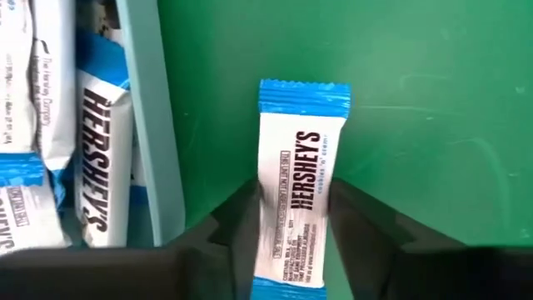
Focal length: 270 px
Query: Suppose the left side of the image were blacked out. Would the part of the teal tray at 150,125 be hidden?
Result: yes
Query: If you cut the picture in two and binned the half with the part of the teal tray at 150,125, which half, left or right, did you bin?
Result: left
